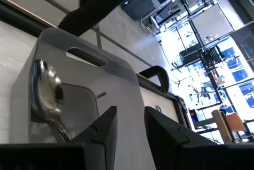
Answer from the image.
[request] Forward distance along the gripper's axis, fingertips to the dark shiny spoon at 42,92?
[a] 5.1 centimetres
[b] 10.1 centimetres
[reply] a
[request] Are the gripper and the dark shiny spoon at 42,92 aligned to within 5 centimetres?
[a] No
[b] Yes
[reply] a
